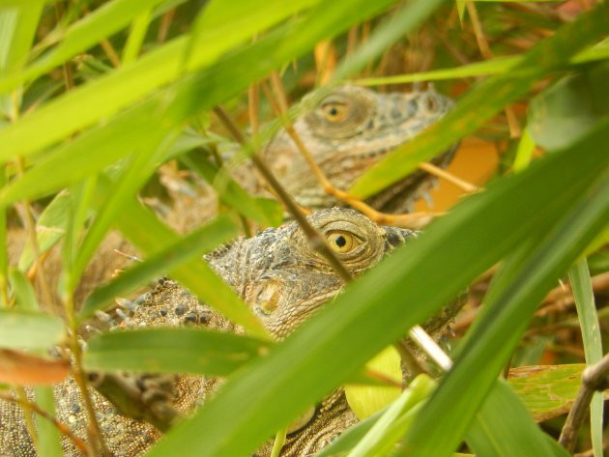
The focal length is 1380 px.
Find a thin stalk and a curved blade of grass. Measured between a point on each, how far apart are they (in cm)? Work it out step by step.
Thin stalk: pixel (285, 199), depth ≈ 45.5 cm
Curved blade of grass: pixel (172, 352), depth ≈ 43.6 cm
Difference in the image plane ≈ 6.0 cm
Depth difference = 45.5 − 43.6 = 1.9 cm
Total distance = √(difference in the image plane² + depth difference²) = √(6.0² + 1.9²) = 6.3 cm
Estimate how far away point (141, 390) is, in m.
0.46
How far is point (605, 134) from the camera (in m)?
0.43
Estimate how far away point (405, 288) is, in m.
0.42
